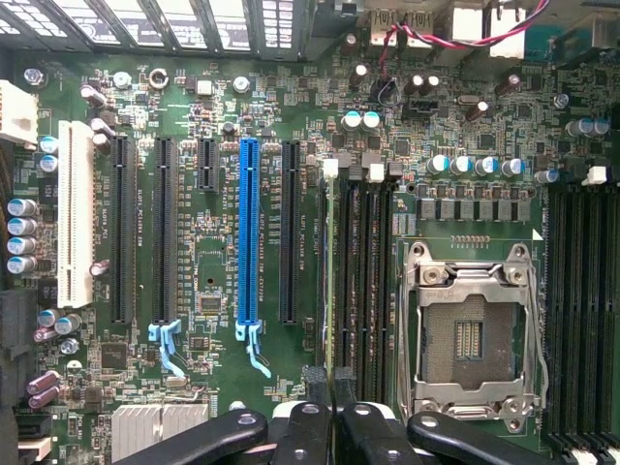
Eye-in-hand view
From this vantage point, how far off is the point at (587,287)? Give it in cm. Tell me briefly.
It's 20.8 centimeters away.
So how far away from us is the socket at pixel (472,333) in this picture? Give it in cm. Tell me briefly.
It's 20.3 centimeters away.
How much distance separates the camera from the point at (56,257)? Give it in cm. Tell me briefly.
About 18.8 centimeters.
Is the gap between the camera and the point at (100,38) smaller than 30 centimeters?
yes
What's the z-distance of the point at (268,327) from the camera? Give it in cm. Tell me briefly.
Maybe 19.7 centimeters.
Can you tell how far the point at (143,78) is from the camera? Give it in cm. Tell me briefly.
Depth: 19.0 centimeters.
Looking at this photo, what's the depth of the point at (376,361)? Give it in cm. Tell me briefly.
19.9 centimeters, roughly.
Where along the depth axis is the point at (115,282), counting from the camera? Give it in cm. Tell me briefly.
I'd say 18.4 centimeters.
